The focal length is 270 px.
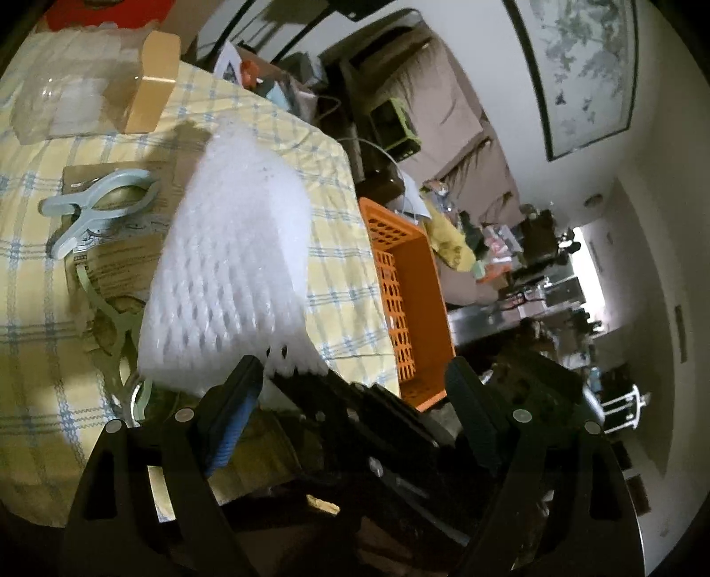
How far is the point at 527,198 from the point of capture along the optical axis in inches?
85.98

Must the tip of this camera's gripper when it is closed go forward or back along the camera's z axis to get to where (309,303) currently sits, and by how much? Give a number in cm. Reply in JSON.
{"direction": "forward", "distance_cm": 10.2}

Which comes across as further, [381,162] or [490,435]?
[381,162]

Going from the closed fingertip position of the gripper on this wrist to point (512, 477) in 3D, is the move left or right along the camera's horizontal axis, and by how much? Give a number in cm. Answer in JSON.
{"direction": "right", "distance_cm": 3.6}

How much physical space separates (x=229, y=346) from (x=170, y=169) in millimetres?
150

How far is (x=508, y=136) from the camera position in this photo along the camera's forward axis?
134.0cm

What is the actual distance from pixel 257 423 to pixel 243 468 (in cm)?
3.3

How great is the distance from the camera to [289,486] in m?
0.145

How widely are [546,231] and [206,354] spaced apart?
336.4cm

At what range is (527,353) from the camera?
0.133 m

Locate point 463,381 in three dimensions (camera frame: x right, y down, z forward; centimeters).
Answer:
(3.9, 3.4, 8.7)

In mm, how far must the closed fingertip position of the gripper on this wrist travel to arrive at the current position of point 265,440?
90

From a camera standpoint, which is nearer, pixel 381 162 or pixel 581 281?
pixel 381 162

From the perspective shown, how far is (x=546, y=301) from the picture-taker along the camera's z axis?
348.4cm

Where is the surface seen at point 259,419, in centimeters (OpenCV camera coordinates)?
(-6.1, 8.7, 15.6)

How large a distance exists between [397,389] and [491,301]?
6.084ft

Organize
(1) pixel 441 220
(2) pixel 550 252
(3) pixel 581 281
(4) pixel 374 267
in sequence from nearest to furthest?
(4) pixel 374 267
(1) pixel 441 220
(2) pixel 550 252
(3) pixel 581 281

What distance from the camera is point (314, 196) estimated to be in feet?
0.943

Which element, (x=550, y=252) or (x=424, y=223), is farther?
(x=550, y=252)

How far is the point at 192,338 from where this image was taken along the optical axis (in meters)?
0.105

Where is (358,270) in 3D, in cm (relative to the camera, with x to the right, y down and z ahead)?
(0.6, -1.6, 29.7)

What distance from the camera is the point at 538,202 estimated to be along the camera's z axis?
2292 millimetres

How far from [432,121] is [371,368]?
3.134 ft

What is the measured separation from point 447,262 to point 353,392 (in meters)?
1.104

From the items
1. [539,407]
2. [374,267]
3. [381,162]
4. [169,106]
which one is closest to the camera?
[539,407]

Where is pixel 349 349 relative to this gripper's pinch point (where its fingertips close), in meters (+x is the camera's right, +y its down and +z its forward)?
(-0.003, 0.024, 0.118)

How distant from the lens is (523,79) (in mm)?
899
